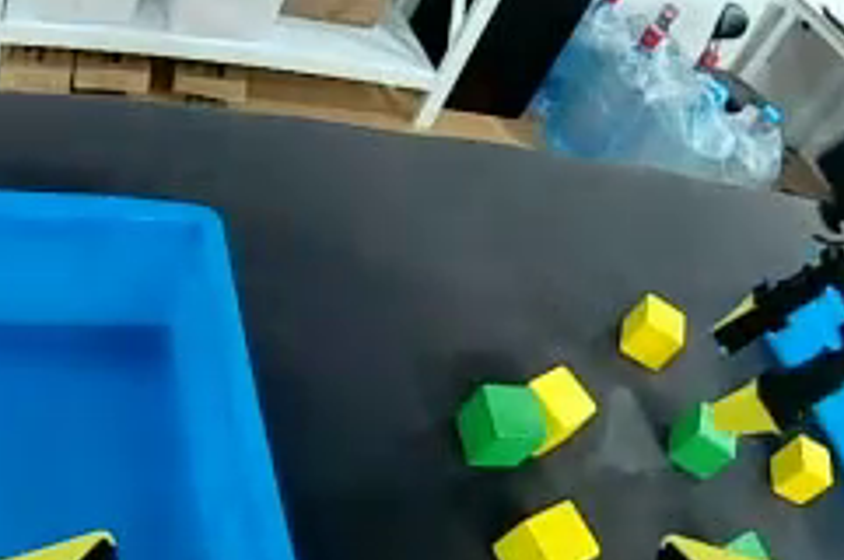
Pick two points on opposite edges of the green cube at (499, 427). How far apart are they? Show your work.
Actual size ≈ 4.2 cm
Opposite edges: (457, 427), (544, 427)
Size in pixels = 544 − 457 = 87 px
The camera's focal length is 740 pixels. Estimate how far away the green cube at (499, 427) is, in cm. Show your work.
Distance = focal length × actual size / size in pixels = 740 × 4.2 / 87 = 35.7 cm
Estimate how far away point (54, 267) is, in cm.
28.1
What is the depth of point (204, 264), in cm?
28.2
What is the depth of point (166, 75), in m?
1.634
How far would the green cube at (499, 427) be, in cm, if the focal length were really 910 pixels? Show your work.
Distance = focal length × actual size / size in pixels = 910 × 4.2 / 87 = 43.9 cm
